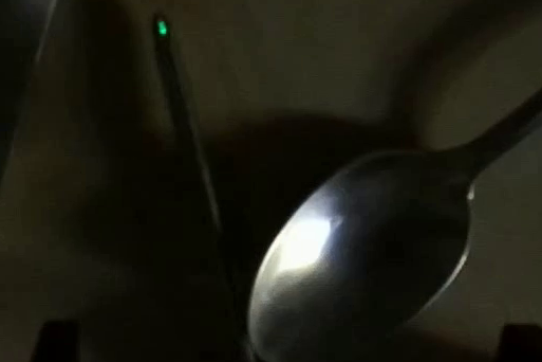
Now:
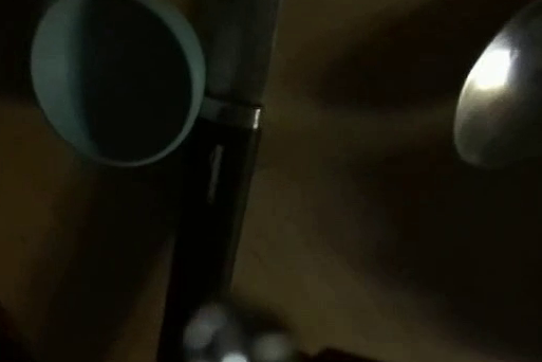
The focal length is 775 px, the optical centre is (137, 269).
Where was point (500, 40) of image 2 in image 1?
[317, 201]
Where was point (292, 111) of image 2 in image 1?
[31, 242]
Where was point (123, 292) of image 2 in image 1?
out of view
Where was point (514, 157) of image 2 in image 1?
[318, 356]
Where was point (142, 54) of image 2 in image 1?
out of view
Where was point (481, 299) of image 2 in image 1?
out of view
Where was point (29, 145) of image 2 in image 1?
out of view
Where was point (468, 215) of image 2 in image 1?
out of view
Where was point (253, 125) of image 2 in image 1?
out of view
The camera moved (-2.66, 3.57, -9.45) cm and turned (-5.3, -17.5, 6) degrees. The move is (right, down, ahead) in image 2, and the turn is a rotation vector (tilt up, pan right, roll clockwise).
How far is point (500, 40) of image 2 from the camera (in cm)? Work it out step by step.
In image 1: (317, 201)
Lens distortion: small
Corrected for the turn = (317, 201) rotated by (5.3, 17.5, -6) degrees = (586, 79)
Disparity in x = 586 − 500 = 86 px
Pixels from centre = 586 − 137 = 449 px
Depth = (focal length × move right − pixels from centre × move ahead) ÷ disparity = (775 × (-2.66) − 449 × (-9.45)) ÷ 86 = (-2061.5 − (-4243.05)) ÷ 86 = 2181.55 ÷ 86 = 25.4 cm
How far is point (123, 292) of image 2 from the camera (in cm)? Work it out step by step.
In image 1: out of view, so can't triangulate
Depth ≈ 38.8 cm
